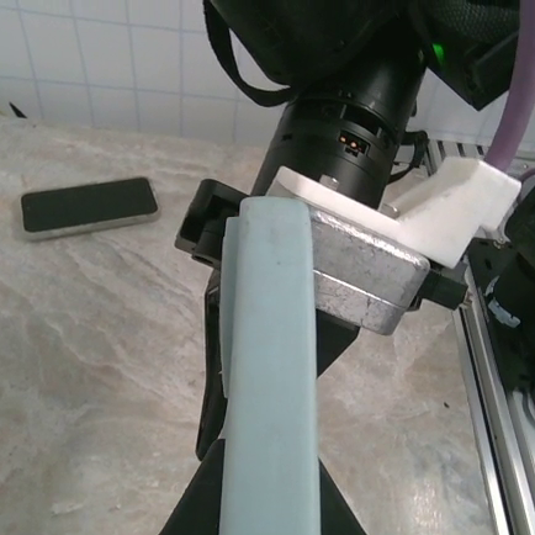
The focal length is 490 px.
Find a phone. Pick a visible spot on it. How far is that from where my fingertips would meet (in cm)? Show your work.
Where the fingertips would meet: pixel (261, 464), depth: about 9.6 cm
Phone: pixel (101, 206), depth: about 54.6 cm
Ahead = object depth - fingertip depth = 54.6 - 9.6 = 45.0 cm
Right of the fingertips: about -17.5 cm
Down from the fingertips: about -13.7 cm
Distance = sqrt(ahead^2 + right^2 + down^2) = sqrt(45.0^2 + (-17.5)^2 + (-13.7)^2) = 50.2 cm
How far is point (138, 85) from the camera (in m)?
0.685
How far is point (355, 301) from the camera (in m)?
0.127
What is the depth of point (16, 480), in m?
0.361
